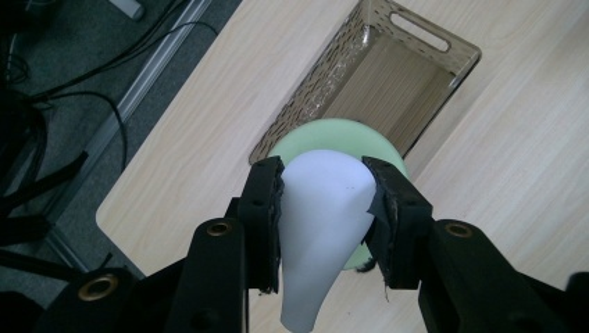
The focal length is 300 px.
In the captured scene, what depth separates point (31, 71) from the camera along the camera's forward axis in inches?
52.62

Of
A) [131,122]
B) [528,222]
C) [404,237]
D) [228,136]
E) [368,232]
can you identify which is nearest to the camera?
[404,237]

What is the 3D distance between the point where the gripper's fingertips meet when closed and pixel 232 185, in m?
0.36

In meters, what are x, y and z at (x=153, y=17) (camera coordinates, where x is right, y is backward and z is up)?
(-0.568, -1.205, 0.603)

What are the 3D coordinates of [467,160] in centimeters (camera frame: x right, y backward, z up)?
(22.6, -39.3, 0.9)

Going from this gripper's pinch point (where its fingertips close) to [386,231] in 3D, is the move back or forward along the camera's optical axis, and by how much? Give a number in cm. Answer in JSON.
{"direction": "back", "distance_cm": 2.9}

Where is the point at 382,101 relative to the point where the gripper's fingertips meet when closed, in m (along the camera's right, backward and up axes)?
(0.113, -0.306, 0.098)

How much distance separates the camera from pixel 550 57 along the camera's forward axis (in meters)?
0.38

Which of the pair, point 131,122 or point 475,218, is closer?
point 475,218

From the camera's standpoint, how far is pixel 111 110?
4.028 ft

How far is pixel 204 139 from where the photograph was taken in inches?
18.72

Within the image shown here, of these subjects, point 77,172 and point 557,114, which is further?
point 77,172

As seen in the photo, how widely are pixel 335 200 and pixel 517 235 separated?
1.299 feet

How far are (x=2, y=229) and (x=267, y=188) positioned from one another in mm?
1543

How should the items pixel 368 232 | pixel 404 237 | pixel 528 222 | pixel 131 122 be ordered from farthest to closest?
pixel 131 122, pixel 528 222, pixel 368 232, pixel 404 237

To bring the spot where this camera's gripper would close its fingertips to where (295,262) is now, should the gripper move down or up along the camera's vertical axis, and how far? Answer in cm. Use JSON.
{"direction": "down", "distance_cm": 2.2}

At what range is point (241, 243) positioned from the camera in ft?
0.22

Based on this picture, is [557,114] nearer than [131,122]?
Yes

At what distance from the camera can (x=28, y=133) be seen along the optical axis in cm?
130.0

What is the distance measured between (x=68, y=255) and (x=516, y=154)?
1.54 m

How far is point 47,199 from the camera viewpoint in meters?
1.28

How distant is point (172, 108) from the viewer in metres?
0.49

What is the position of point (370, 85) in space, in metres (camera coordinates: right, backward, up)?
(0.106, -0.424, 0.115)

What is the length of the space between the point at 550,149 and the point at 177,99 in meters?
0.53

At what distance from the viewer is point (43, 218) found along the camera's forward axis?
4.154 ft

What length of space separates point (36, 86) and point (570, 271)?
5.994ft

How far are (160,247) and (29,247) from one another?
124.4 cm
